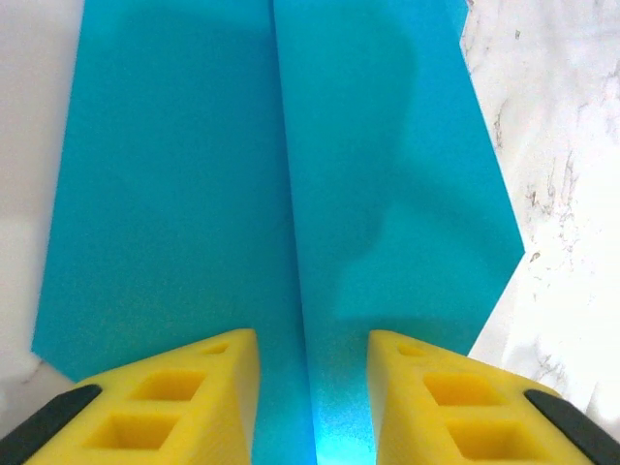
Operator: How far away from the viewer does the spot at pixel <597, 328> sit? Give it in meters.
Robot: roughly 0.422 meters
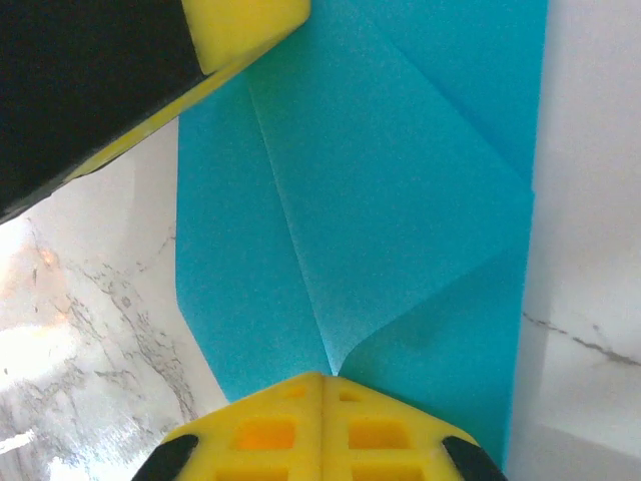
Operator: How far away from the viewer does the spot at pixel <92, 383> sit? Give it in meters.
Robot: roughly 0.163 meters
